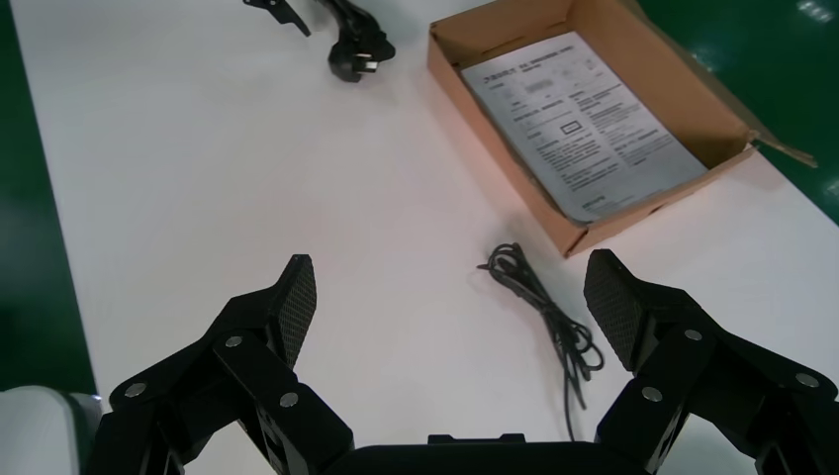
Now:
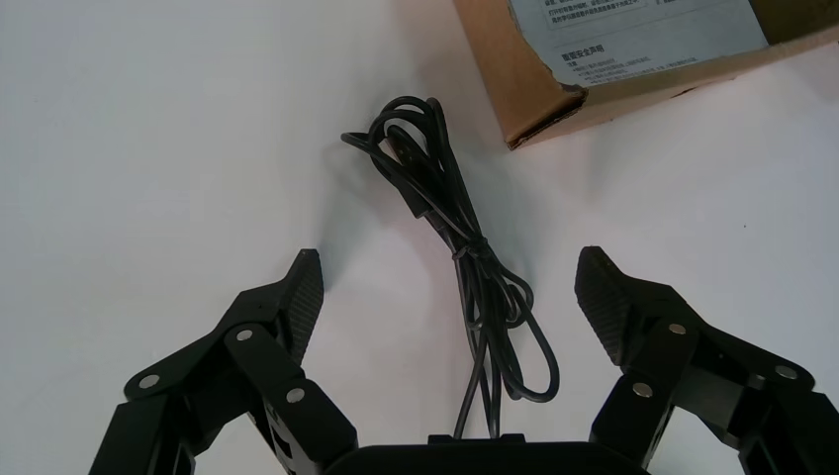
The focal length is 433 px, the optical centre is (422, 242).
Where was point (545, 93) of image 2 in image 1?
[569, 229]
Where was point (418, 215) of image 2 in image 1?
[518, 296]
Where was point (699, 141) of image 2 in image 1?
[683, 233]
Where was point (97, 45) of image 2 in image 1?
[366, 248]
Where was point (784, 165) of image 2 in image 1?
[752, 236]
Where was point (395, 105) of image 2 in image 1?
[498, 248]
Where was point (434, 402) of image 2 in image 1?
[551, 400]
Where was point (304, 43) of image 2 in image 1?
[449, 228]
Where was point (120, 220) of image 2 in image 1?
[384, 321]
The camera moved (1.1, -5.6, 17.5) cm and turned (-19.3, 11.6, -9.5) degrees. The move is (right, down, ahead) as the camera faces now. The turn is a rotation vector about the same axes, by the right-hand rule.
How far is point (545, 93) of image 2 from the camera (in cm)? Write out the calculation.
Match in image 1: (569, 229)
Lens distortion: small
With the camera's turn undone = (569, 229) rotated by (19.3, -11.6, 9.5) degrees = (494, 99)
Parallax in x = 494 − 545 = -51 px
Pixels from centre = 494 − 422 = 72 px
Depth = (focal length × move right − pixels from centre × move ahead) / parallax = (433 × 1.1 − 72 × 17.5) / (-51) = (476.3 − 1260) / (-51) = -783.7 / (-51) = 15.4 cm
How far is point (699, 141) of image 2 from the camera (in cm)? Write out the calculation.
Match in image 1: (683, 233)
Lens distortion: small
With the camera's turn undone = (683, 233) rotated by (19.3, -11.6, 9.5) degrees = (594, 124)
Parallax in x = 594 − 699 = -105 px
Pixels from centre = 594 − 422 = 172 px
Depth = (focal length × move right − pixels from centre × move ahead) / parallax = (433 × 1.1 − 172 × 17.5) / (-105) = (476.3 − 3010) / (-105) = -2533.7 / (-105) = 24.1 cm
